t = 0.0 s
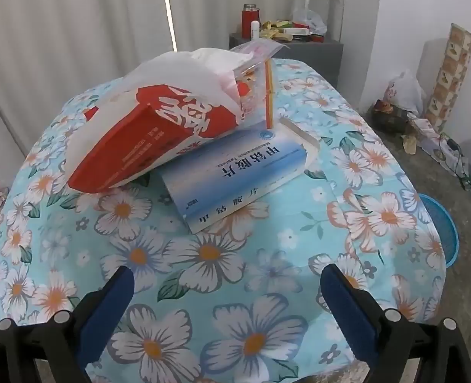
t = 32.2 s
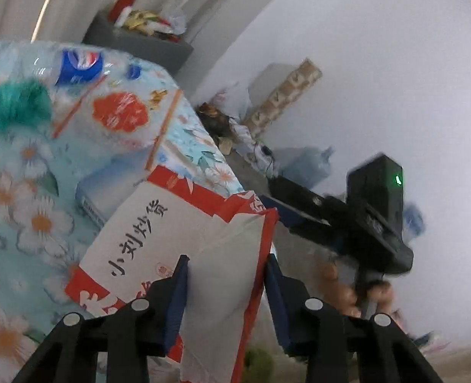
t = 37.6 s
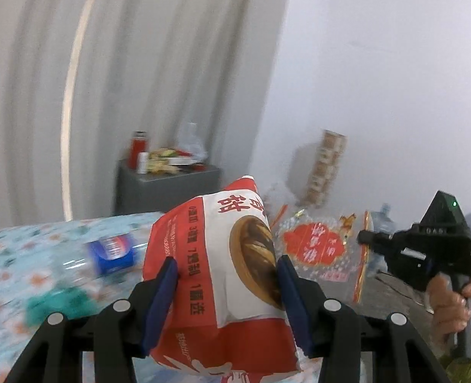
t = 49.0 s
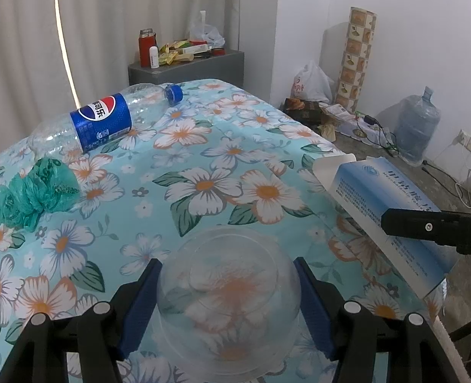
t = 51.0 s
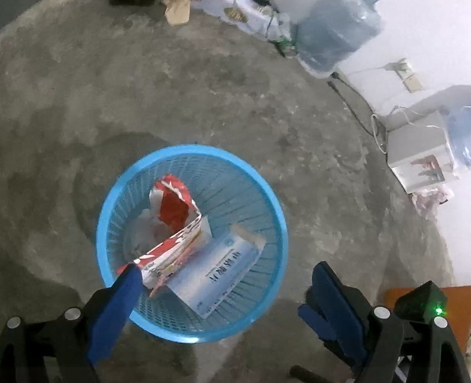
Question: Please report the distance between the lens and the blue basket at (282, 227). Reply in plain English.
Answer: Depth: 31.6 cm.

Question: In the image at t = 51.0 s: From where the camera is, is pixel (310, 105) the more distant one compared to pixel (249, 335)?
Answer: Yes

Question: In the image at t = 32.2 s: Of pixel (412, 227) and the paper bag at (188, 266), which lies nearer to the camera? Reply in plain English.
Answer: The paper bag at (188, 266), it seems.

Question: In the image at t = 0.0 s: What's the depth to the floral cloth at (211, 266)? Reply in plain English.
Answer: It's roughly 18.4 cm from the lens.

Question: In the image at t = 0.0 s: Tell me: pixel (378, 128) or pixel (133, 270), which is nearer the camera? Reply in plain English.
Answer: pixel (133, 270)

